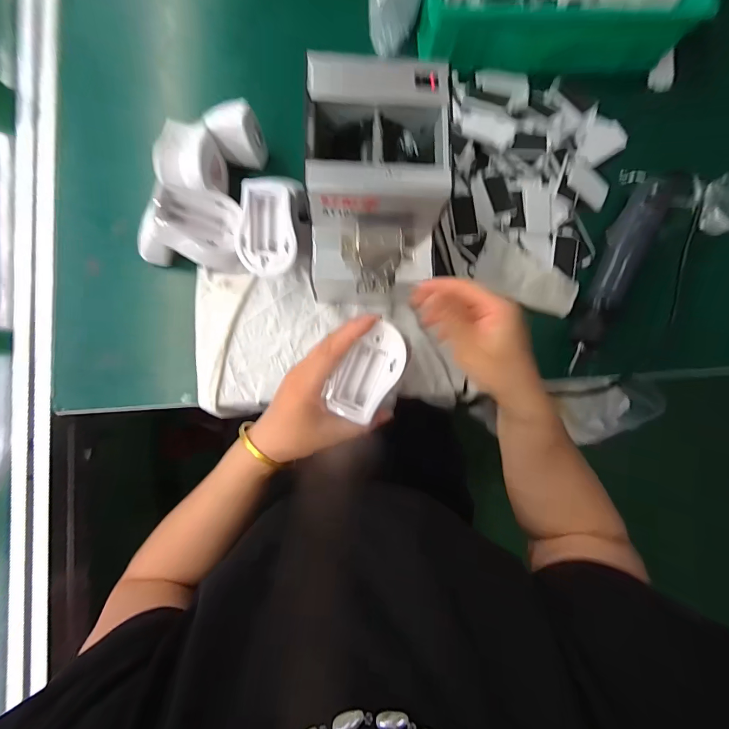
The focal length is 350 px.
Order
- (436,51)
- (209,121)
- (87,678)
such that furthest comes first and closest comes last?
1. (436,51)
2. (209,121)
3. (87,678)

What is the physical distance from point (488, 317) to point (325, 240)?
0.208 m

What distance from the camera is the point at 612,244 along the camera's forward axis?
0.423 metres

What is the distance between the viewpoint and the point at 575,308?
0.428 m

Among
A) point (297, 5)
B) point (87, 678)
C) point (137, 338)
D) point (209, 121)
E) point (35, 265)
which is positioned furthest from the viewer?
point (137, 338)

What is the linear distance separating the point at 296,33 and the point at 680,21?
49.7 centimetres

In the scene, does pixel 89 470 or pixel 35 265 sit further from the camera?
pixel 35 265

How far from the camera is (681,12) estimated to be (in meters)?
0.414

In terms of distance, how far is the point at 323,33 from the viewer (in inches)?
20.62

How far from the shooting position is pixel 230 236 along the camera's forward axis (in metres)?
0.369

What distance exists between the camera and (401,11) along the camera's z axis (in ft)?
1.411

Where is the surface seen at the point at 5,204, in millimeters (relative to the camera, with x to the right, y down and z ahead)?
(-654, -292, 630)

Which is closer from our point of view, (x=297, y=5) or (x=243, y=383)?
(x=243, y=383)

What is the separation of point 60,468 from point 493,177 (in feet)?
2.039

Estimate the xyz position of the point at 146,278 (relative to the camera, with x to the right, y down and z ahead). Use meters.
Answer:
(-0.653, -0.257, 1.038)

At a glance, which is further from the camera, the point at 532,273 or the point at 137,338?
the point at 137,338

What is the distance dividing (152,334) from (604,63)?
3.713 ft

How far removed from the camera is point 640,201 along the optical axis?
1.383 ft

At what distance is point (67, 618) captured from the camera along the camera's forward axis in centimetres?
38.6

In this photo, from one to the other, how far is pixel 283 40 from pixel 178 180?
1.085 feet

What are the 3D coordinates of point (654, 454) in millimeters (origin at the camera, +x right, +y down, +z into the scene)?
(1186, 369, 1416)

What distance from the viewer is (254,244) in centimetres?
36.8

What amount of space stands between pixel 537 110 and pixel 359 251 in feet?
1.052
